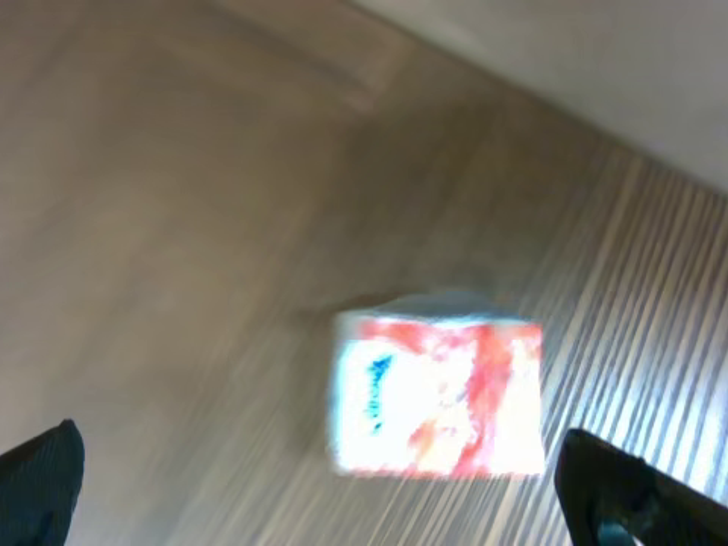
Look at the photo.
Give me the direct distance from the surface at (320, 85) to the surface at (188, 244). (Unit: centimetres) Straight line: 9.6 centimetres.
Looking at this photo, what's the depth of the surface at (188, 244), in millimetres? 202 millimetres.
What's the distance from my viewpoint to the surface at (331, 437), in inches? Somewhere near 7.7 inches.
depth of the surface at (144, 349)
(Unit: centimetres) Roughly 19.0 centimetres.
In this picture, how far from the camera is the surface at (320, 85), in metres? That's 0.228 metres.
